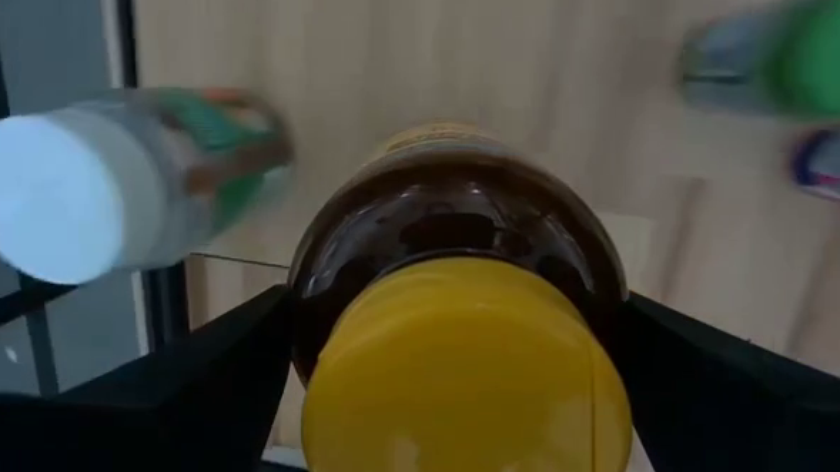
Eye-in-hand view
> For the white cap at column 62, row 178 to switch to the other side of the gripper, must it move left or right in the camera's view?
Right.
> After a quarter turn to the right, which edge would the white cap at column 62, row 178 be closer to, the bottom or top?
Top.
